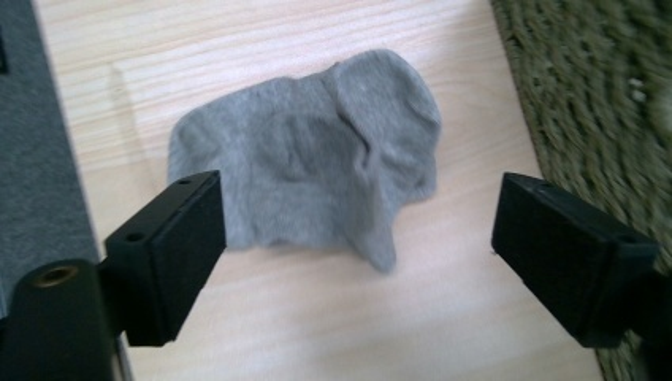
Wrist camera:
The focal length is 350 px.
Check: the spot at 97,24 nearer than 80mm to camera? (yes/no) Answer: No
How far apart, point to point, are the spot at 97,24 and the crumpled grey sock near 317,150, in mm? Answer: 138
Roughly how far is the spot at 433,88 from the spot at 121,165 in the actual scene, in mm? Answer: 175
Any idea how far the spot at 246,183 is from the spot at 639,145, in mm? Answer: 172
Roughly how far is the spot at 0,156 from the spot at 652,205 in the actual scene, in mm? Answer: 1154
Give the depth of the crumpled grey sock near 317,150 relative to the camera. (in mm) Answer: 181
